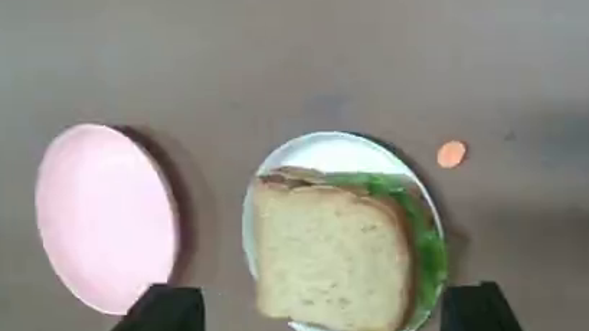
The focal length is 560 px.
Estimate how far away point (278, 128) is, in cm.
49.5
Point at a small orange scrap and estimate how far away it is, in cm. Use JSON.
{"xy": [451, 153], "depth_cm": 42.6}
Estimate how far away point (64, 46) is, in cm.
60.3
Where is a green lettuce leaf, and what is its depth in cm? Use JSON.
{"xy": [390, 186], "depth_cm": 42.9}
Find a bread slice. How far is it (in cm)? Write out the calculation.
Position in the image: (336, 265)
Edge pixels: (320, 325), (342, 188)
Apparent size = sqrt((342 - 320)**2 + (325 - 188)**2) = 139 px
True size ~ 10.6 cm
Distance = focal length * true size / apparent size = 560 * 10.6 / 139 = 42.7 cm
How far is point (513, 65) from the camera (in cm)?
40.3
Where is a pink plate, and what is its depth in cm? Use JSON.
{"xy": [105, 206], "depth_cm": 59.3}
